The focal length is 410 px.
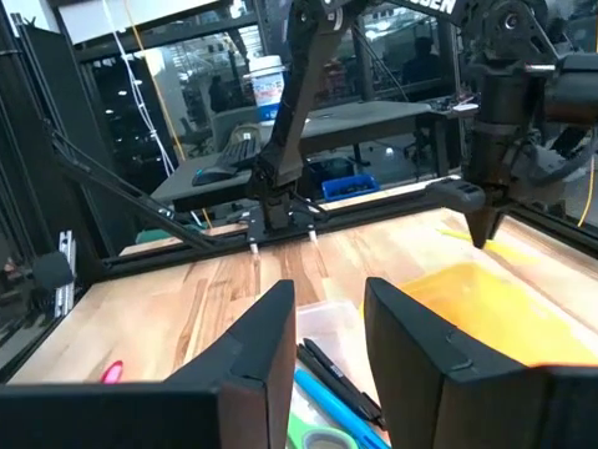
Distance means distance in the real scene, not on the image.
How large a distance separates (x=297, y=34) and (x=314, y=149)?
533mm

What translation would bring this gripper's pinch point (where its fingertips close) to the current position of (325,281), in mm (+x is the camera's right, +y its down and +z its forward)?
(29, 62, 462)

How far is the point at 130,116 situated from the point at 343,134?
10.189 feet

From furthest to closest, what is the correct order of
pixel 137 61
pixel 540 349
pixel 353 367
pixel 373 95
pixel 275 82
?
pixel 137 61 > pixel 373 95 > pixel 275 82 > pixel 353 367 > pixel 540 349

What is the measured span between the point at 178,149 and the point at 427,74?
2379mm

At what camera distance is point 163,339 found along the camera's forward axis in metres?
0.50

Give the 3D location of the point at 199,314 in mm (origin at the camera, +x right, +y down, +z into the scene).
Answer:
(-137, 124, 550)

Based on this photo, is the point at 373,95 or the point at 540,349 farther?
the point at 373,95

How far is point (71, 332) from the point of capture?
0.57 m

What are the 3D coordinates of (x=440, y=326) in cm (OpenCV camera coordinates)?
(2.6, 1.9, 7.4)

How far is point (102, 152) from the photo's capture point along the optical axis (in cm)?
324.1

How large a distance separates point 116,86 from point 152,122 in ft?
1.39

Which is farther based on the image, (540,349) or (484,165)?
(484,165)

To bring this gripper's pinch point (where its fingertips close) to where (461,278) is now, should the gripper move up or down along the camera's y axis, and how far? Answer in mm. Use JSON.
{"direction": "down", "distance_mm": 39}

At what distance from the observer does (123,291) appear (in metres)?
0.68

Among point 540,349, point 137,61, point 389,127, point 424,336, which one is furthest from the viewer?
point 137,61

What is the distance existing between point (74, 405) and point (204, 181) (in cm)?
108.2

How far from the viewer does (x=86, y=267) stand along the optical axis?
730mm

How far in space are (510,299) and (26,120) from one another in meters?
0.73

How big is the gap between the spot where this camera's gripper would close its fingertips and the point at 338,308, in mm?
349

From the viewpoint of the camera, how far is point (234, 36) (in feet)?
11.84

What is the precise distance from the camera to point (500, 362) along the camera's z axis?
62mm

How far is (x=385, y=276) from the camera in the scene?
0.55 m

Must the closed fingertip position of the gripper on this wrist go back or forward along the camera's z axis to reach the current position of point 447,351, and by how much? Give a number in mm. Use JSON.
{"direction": "back", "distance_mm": 45}

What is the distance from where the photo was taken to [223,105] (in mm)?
3747

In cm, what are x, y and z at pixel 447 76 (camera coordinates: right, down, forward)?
(133.3, -132.6, 361.3)

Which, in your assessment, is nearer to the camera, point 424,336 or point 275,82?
point 424,336
